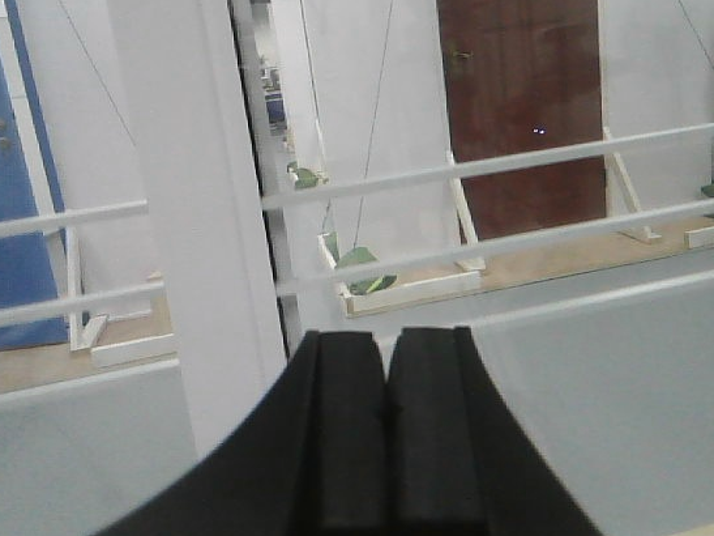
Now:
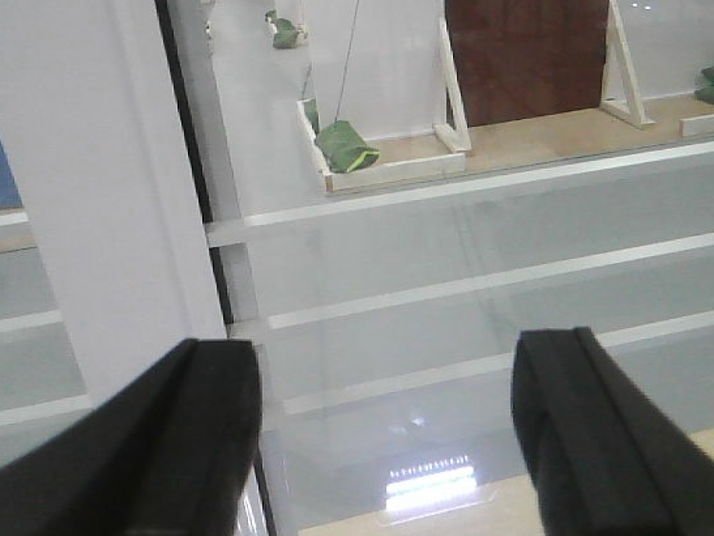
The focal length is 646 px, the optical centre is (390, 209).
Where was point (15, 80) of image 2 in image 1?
[131, 5]
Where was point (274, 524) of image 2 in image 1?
hidden
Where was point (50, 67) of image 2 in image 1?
out of view
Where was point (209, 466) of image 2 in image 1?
on the gripper
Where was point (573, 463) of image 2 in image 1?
on the gripper
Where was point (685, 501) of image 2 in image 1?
on the gripper
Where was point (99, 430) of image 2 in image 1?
on the gripper
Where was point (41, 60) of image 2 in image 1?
out of view
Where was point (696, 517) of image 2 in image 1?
on the gripper
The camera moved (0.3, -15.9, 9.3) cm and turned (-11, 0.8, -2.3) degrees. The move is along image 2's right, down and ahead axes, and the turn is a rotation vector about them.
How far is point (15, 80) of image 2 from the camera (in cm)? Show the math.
In image 1: (131, 5)
Lens distortion: small
Corrected for the turn = (131, 5) rotated by (11, -0.8, 2.3) degrees = (109, -156)
Parallax in y = -156 - 80 = -236 px
Pixels from centre = -156 - 209 = -365 px
Depth = (focal length * move down - pixels from centre * move ahead) / parallax = (646 * (-15.9) - (-365) * 9.3) / (-236) = (-10271.4 - (-3394.5)) / (-236) = -6876.9 / (-236) = 29.1 cm
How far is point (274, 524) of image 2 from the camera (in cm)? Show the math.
In image 1: hidden, so can't triangulate
Estimated depth ~ 46.3 cm
